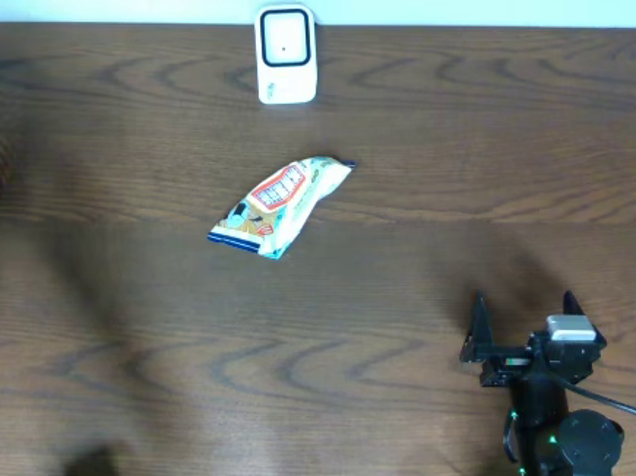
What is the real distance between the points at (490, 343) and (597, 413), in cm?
12.7
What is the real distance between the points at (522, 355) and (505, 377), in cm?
3.4
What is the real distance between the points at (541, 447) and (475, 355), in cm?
11.6
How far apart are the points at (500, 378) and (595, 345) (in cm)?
10.2
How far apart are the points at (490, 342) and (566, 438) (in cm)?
13.4
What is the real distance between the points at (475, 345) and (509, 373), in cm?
4.4
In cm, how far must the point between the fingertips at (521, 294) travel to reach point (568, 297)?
4.9
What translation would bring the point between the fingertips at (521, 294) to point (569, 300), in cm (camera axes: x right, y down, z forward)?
4.7, 0.6, -1.8
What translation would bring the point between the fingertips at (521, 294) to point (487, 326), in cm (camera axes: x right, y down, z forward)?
-5.3, 3.2, -4.2
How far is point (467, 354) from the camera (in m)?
0.73
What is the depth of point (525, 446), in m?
0.68
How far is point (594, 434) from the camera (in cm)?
59.5
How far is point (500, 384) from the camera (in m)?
0.74
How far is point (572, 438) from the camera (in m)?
0.59
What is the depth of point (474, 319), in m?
0.76
